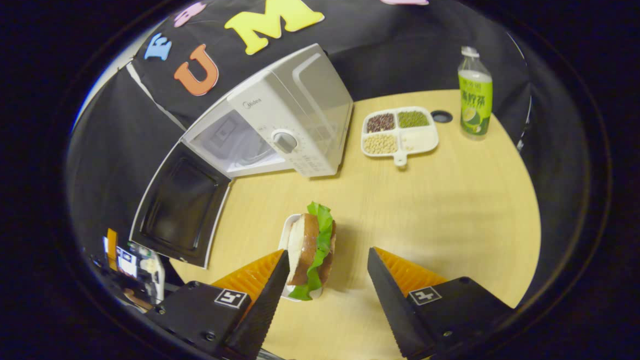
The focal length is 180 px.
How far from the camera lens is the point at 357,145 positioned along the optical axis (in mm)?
367

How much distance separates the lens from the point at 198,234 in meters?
0.386

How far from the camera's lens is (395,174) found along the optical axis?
0.280 metres

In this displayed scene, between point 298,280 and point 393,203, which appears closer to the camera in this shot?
point 298,280

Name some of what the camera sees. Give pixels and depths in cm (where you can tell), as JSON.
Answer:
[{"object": "sandwich", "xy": [311, 248], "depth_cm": 14.3}, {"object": "microwave", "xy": [292, 120], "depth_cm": 22.8}, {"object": "green bottle", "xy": [474, 95]}, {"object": "small white plate", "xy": [285, 240]}]

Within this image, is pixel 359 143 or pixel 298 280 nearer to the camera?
pixel 298 280

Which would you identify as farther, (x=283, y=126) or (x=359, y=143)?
(x=359, y=143)

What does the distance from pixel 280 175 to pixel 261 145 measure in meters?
0.146

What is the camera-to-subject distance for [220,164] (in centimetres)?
50.4

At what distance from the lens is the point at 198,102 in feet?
2.041

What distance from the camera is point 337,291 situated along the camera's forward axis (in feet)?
0.678

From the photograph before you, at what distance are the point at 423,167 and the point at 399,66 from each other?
0.351 metres

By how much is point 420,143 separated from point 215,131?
59.6 centimetres

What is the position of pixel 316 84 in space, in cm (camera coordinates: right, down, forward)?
(-0.6, -20.7, 28.4)

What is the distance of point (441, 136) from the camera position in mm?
273

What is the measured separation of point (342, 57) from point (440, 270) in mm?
577

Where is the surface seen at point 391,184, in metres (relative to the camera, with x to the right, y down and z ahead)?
(0.120, 0.008, 0.274)

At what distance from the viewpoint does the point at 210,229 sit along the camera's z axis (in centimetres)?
42.5
